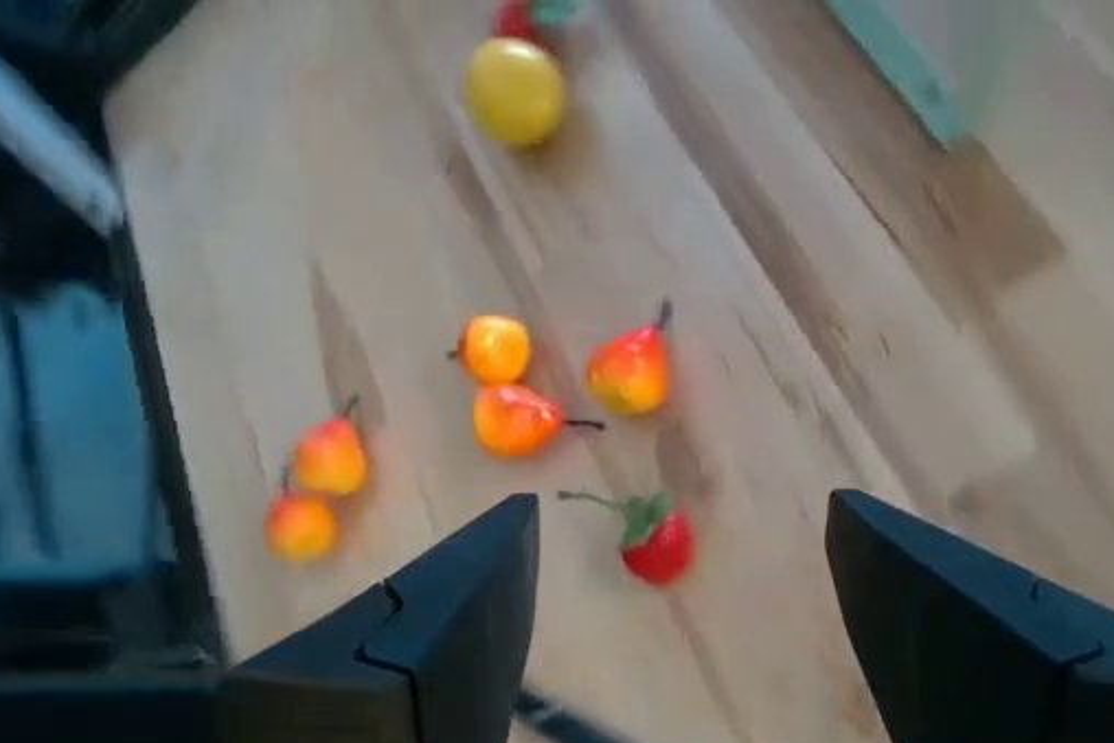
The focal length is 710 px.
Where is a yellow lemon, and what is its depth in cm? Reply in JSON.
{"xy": [514, 73], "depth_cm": 30.2}
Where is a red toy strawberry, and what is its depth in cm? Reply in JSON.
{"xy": [654, 546], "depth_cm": 25.4}
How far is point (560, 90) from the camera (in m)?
0.311
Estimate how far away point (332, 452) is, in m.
0.318
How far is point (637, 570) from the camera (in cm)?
25.9
